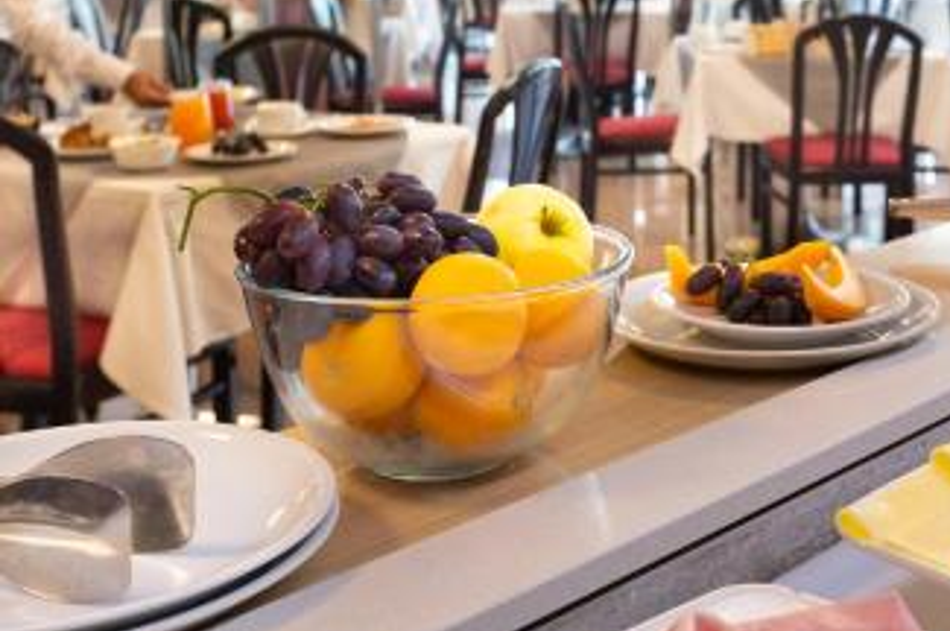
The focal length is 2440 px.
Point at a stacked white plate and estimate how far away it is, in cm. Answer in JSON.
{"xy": [773, 343], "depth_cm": 202.4}
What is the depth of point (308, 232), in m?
1.652
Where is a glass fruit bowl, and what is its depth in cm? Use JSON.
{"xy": [439, 366], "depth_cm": 166.3}
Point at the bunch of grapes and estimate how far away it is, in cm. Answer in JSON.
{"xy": [355, 238], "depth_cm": 167.9}
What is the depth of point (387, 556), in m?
1.632
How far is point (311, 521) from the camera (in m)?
1.604
